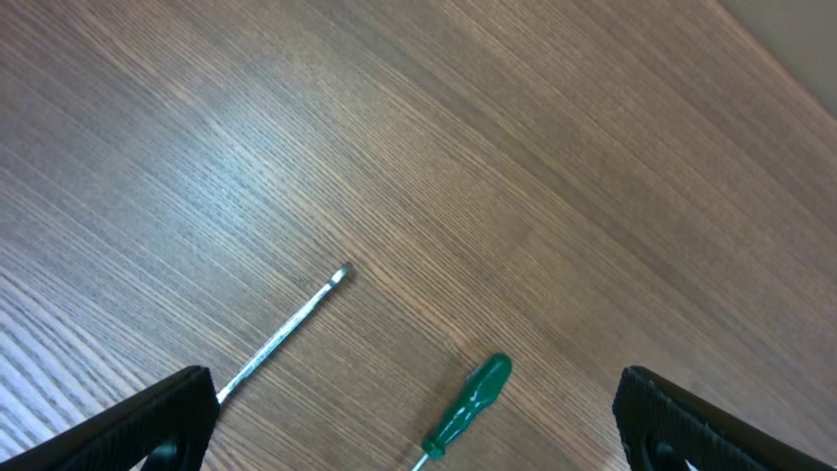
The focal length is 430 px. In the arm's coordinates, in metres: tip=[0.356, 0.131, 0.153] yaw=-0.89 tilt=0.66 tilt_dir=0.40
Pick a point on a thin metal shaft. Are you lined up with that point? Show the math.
Thin metal shaft: pixel (341, 275)
Where the gripper would land if lowered straight down: (357, 339)
Offset right in the picture ≈ -0.011 m
Offset up in the picture ≈ 0.039 m
Picture right, in the arm's axes = (cos(yaw), sin(yaw)) = (cos(-0.89), sin(-0.89)) = (0.629, -0.777)
Picture up, in the arm's axes = (-sin(yaw), cos(yaw)) = (0.777, 0.629)
Move = offset right · picture right + offset up · picture up = -0.011 · (0.629, -0.777) + 0.039 · (0.777, 0.629) = (0.023, 0.033) m
Goal = tip + move = (0.356, 0.131) + (0.023, 0.033) = (0.379, 0.164) m
Length of the move = √(0.023² + 0.033²) = 0.040 m
Lined up (within 0.02 m)? 0.040 ≥ 0.02, so no
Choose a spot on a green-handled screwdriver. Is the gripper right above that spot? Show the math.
Green-handled screwdriver: pixel (487, 380)
Where the gripper would land if lowered straight down: (357, 339)
Offset right in the picture ≈ 0.078 m
Offset up in the picture ≈ -0.023 m
Picture right, in the arm's axes = (cos(yaw), sin(yaw)) = (cos(-0.89), sin(-0.89)) = (0.629, -0.777)
Picture up, in the arm's axes = (-sin(yaw), cos(yaw)) = (0.777, 0.629)
Move = offset right · picture right + offset up · picture up = 0.078 · (0.629, -0.777) + (-0.023) · (0.777, 0.629) = (0.031, -0.075) m
Goal = tip + move = (0.356, 0.131) + (0.031, -0.075) = (0.387, 0.056) m
Length of the move = √(0.031² + (-0.075)²) = 0.081 m
Lined up (within 0.02 m)? 0.081 ≥ 0.02, so no
